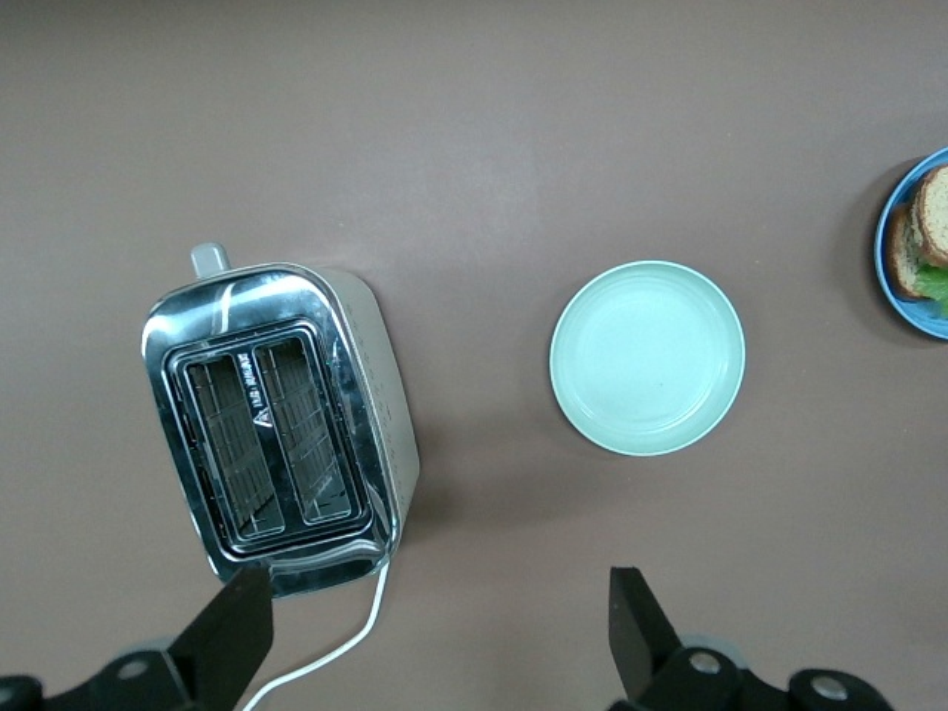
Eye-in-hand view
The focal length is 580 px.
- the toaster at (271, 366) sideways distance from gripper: 143 millimetres left
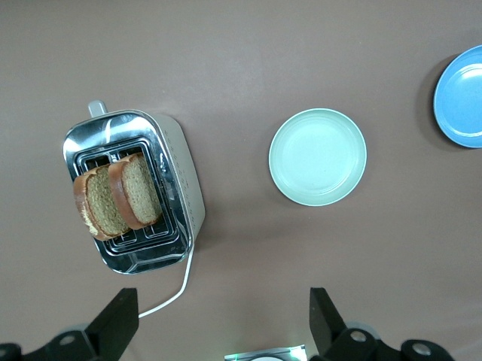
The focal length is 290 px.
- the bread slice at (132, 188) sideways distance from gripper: 145 millimetres left
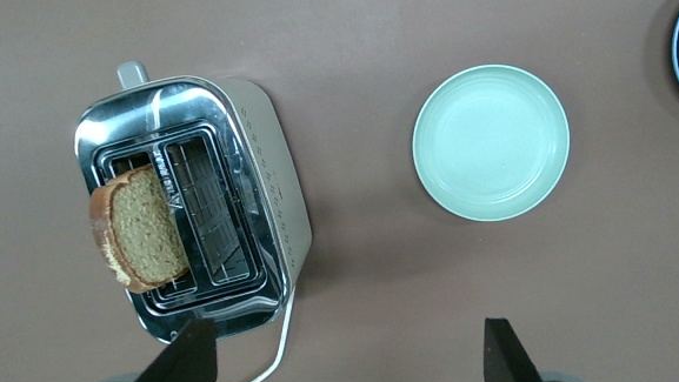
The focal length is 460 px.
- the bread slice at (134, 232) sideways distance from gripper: 201 millimetres left
